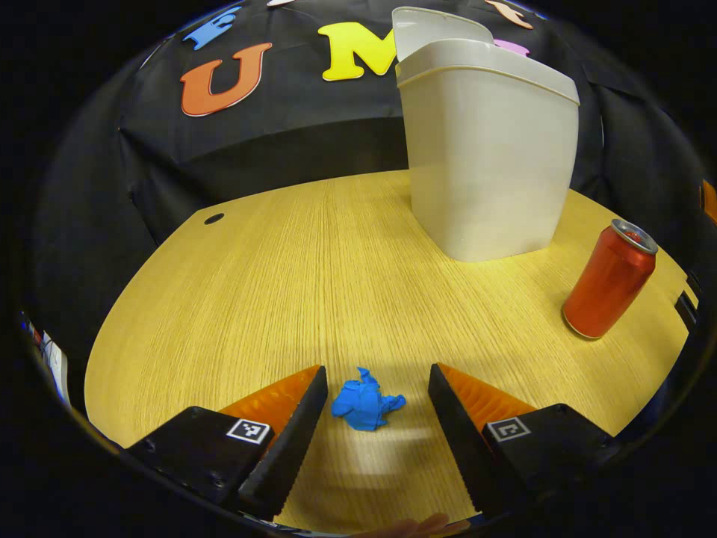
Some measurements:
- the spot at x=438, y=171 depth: 8 inches.
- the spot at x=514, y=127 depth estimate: 5 inches.
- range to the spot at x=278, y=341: 7 inches.
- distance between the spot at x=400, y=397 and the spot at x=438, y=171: 8 inches.
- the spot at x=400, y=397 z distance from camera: 5 inches.
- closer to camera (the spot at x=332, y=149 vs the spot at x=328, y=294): The spot at x=328, y=294.
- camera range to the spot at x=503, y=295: 8 inches.
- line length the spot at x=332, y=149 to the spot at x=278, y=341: 22 inches.
